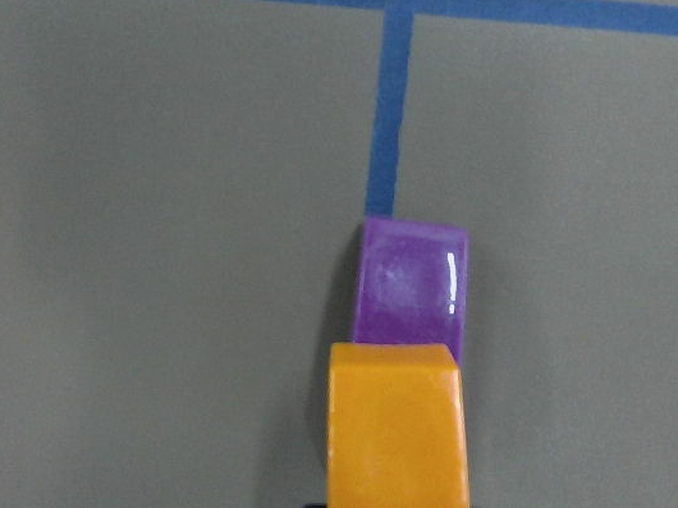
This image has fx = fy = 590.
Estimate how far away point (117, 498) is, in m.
0.202
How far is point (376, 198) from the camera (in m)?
0.199
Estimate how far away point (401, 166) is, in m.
0.198
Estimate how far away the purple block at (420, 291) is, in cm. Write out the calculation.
Actual size ≈ 3.2 cm
Endpoints: (358, 284), (465, 296)
Apparent size = √((465 − 358)² + (296 − 284)²) = 108 px
Distance = focal length × actual size / apparent size = 590 × 3.2 / 108 = 17.5 cm
